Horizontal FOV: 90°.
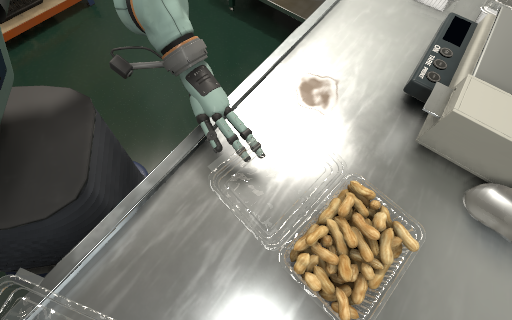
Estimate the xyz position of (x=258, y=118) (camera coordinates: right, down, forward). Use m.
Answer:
(0.004, -0.072, 0.446)

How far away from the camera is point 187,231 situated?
354 millimetres

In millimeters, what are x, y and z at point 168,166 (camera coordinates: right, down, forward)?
(-131, 10, 382)

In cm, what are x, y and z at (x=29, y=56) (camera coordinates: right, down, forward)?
(-132.9, -60.7, 150.0)

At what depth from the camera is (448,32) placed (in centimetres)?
51.8

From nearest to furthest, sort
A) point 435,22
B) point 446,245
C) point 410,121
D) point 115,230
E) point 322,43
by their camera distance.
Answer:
1. point 115,230
2. point 446,245
3. point 410,121
4. point 322,43
5. point 435,22

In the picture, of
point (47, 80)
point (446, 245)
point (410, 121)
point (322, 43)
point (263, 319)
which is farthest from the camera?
point (47, 80)

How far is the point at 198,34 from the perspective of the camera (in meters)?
1.684

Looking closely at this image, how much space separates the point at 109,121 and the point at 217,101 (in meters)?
1.228

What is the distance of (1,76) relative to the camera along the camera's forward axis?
16.90 inches

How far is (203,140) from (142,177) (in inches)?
24.19

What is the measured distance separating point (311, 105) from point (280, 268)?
0.283 metres

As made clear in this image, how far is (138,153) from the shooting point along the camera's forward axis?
1275mm

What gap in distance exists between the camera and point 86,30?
1.627 m

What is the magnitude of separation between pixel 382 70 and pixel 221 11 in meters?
1.626

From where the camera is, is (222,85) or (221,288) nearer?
(221,288)

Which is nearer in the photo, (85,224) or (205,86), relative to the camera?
(205,86)

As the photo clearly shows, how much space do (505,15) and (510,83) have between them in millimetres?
188

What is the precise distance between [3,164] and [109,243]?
1.099ft

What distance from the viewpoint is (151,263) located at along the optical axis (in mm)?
333

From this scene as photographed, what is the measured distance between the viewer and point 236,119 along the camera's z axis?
36.2 cm

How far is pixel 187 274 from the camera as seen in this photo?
0.330 meters

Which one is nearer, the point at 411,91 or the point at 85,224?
the point at 411,91
